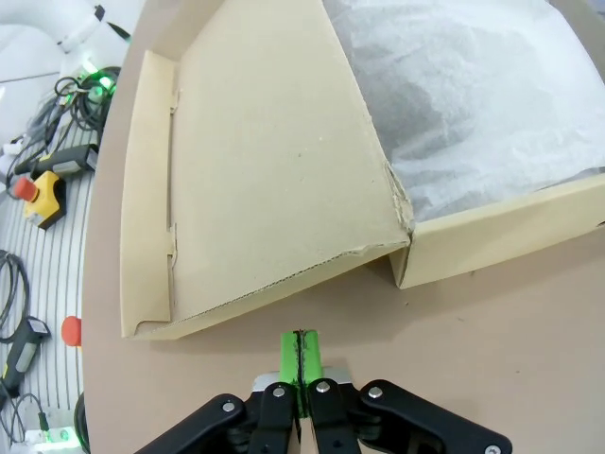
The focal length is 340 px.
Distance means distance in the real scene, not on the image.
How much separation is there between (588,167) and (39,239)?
78.8 centimetres

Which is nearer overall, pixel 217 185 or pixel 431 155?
pixel 431 155

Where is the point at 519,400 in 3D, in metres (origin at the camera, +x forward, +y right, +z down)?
(0.188, 0.154, 0.115)

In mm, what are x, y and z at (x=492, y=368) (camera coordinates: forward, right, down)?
(202, 133, 92)

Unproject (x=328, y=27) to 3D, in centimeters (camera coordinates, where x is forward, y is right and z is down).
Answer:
(17.4, 1.6, -12.1)

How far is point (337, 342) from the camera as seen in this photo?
0.234 m

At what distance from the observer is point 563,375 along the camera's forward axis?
0.184 metres

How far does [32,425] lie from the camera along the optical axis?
0.393 metres

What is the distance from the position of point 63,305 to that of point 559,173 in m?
0.647

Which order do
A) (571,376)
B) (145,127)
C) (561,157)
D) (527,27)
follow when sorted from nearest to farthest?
(561,157), (527,27), (571,376), (145,127)

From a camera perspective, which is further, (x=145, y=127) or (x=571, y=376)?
(x=145, y=127)

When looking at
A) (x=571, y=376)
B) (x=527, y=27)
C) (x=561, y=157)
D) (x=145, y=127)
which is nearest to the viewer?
(x=561, y=157)

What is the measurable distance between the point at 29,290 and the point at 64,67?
1.551 feet

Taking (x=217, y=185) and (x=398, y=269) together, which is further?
(x=217, y=185)

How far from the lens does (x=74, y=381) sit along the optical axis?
1.403ft

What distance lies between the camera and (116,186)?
338mm

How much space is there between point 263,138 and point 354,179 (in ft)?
0.276

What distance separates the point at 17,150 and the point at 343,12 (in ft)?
3.029

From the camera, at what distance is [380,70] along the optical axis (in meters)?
0.209

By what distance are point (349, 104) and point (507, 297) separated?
0.175m

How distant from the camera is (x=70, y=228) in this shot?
531 millimetres

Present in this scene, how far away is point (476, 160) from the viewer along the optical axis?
0.144m

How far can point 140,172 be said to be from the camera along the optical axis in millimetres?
290
